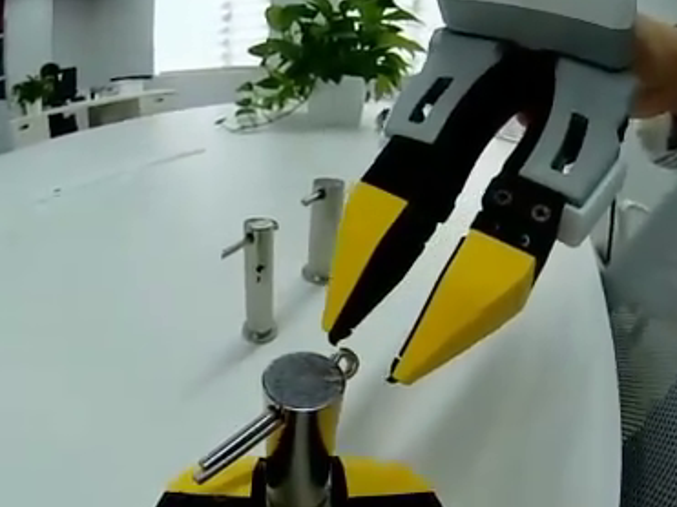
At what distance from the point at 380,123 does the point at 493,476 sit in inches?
35.68

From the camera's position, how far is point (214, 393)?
15.5 centimetres

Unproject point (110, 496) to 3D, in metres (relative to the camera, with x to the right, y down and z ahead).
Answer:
(-0.080, 0.087, 0.099)

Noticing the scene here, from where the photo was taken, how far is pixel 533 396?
0.170 meters

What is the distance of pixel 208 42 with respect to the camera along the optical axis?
3.112 m

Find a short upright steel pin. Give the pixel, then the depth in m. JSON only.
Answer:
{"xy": [302, 411], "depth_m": 0.079}

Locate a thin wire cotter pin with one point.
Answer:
(238, 444)

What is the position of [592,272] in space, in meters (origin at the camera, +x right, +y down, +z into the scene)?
(0.247, 0.012, 0.315)

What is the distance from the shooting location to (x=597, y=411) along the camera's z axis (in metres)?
0.161

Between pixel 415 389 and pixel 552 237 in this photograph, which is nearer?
pixel 552 237

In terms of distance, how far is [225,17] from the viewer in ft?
9.610

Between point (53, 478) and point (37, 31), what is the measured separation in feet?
18.372

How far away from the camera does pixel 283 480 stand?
9.3 centimetres

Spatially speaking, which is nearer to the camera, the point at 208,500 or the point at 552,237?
the point at 208,500

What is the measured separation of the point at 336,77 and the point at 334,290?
779mm

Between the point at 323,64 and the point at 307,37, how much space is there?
0.083 meters

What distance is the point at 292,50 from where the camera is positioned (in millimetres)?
769

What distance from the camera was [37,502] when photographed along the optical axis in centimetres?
8.6

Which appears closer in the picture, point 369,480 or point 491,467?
point 369,480
